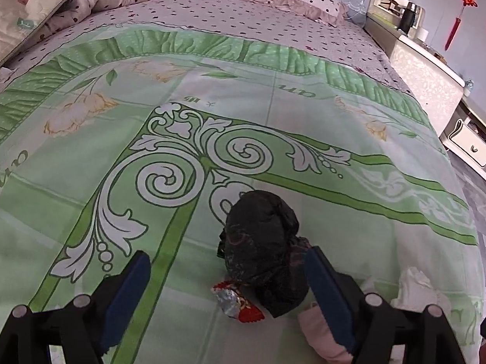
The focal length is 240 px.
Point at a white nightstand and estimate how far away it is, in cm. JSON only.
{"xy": [413, 65], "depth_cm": 69.4}
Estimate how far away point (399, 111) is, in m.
0.40
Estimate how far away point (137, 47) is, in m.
0.43
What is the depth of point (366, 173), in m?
0.27
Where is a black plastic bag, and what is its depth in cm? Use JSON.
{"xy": [262, 251], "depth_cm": 14.9}
